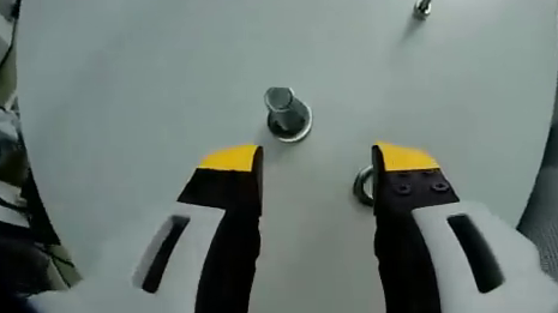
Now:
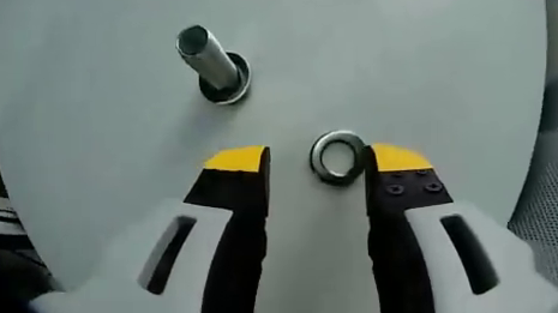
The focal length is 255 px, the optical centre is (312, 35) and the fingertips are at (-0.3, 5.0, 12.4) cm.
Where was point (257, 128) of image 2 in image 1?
[312, 163]
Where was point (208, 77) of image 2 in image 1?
[279, 121]
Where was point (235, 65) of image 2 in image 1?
[301, 112]
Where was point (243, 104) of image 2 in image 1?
[302, 142]
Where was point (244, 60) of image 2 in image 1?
[306, 107]
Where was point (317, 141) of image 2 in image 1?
[360, 172]
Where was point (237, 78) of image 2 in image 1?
[301, 122]
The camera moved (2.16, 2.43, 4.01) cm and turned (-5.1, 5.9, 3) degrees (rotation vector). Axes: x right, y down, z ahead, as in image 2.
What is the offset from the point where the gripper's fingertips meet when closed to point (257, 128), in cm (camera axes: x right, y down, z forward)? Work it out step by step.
In image 1: (312, 163)
Lens distortion: too large to triangulate
Depth by eye: about 15.5 cm
Right of the camera: about -3.6 cm
Down from the camera: about 6.1 cm
Offset = (right, down, depth) - fingertips = (-3.6, 6.1, 15.5) - (-0.3, 5.0, 12.4) = (-3.3, 1.1, 3.1) cm
Between the fingers? no
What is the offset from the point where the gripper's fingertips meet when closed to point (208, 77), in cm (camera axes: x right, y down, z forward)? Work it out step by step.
In image 1: (279, 121)
Lens distortion: too large to triangulate
Depth by eye: about 12.9 cm
Right of the camera: about -5.7 cm
Down from the camera: about 2.3 cm
Offset = (right, down, depth) - fingertips = (-5.7, 2.3, 12.9) - (-0.3, 5.0, 12.4) = (-5.4, -2.7, 0.5) cm
Between the fingers? no
